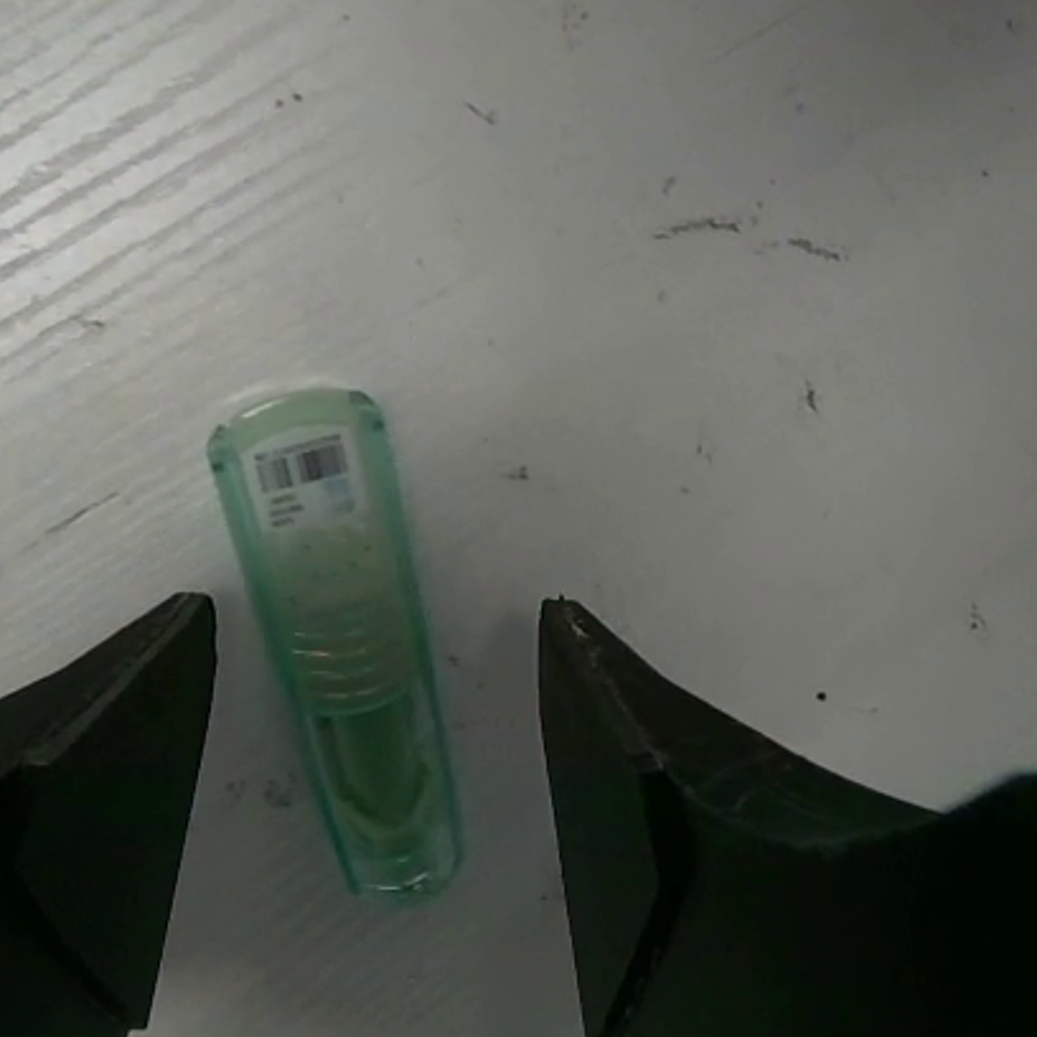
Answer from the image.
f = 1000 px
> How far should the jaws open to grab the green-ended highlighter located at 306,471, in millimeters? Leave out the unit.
24
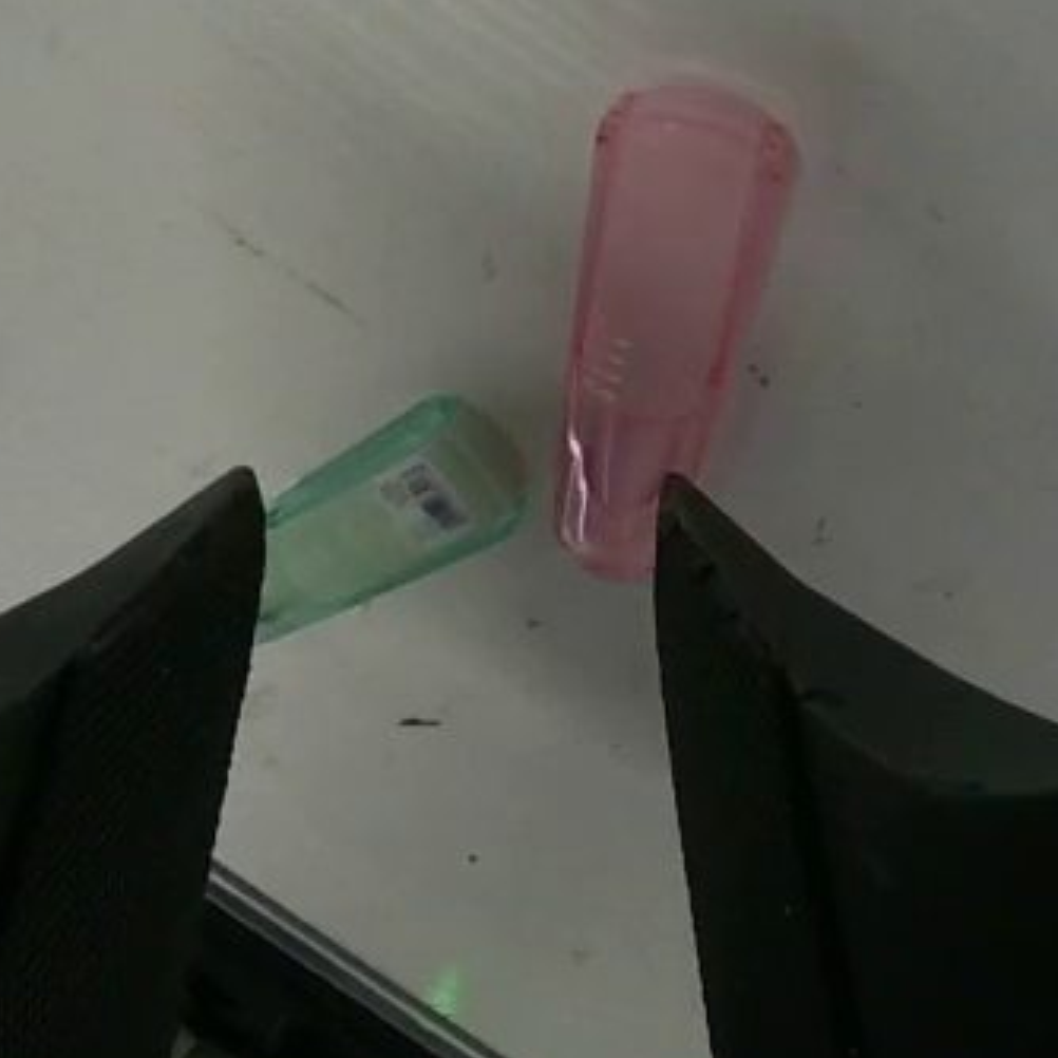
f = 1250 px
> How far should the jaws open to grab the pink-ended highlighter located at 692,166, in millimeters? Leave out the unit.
24
